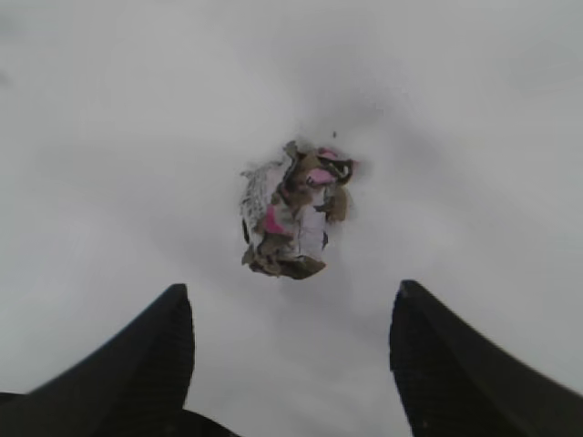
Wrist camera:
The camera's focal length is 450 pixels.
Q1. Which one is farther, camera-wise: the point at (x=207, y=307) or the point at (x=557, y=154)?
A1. the point at (x=207, y=307)

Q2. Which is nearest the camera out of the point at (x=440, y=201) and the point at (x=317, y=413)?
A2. the point at (x=440, y=201)

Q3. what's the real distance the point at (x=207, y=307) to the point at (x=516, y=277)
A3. 4.8 inches

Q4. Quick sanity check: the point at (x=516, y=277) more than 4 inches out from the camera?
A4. yes

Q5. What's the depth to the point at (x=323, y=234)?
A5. 6.1 inches

